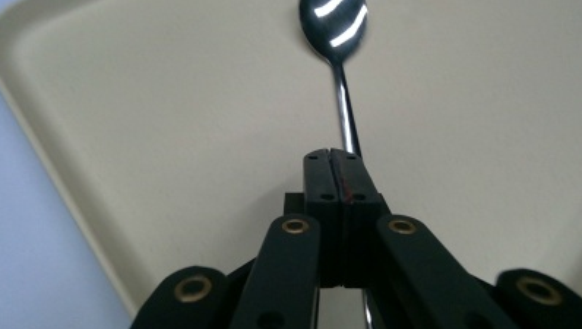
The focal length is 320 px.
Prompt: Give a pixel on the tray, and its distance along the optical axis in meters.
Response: (135, 132), 0.141 m

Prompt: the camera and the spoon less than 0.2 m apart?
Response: Yes.

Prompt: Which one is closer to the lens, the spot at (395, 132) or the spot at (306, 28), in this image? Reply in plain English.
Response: Going with the spot at (395, 132).

